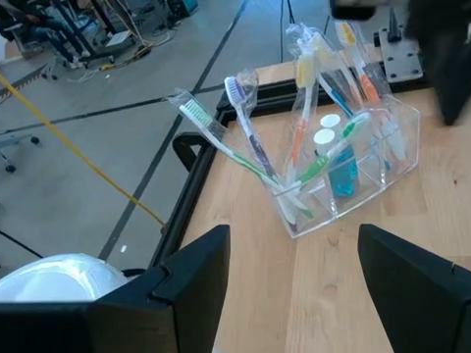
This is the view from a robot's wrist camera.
Input: In the wrist cam view, is the toothbrush at <194, 112> up or down from where the gripper points, and by how much? Reply in plain English.
Output: Offset is 0.014 metres up.
Input: Still short of the toothbrush at <194, 112> after the jaws advance 0.4 metres straight ahead? Return a boolean.
Output: False
Input: Would the gripper have to move left or right to meet the toothbrush at <194, 112>? Reply in plain English.
Output: I'd say left.
